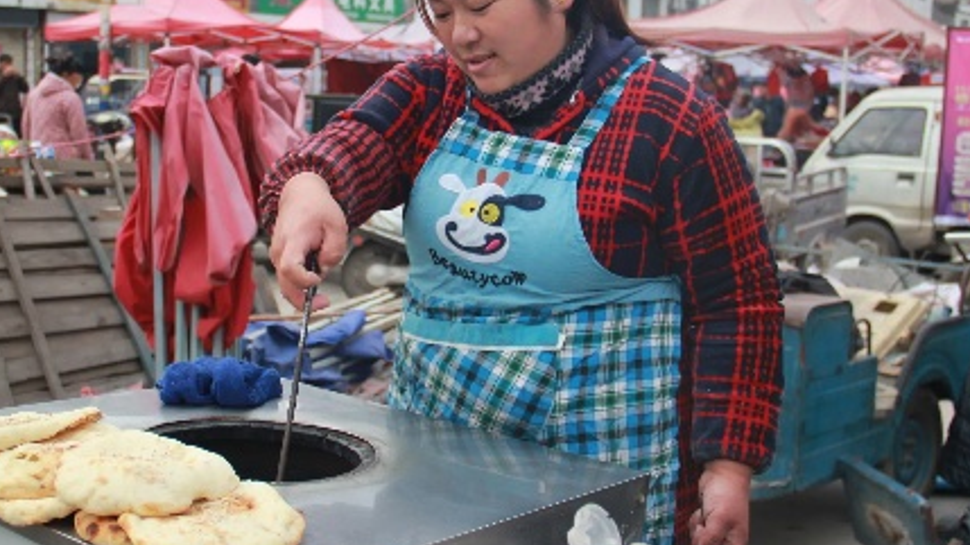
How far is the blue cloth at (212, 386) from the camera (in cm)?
169.5
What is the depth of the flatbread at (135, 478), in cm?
117.2
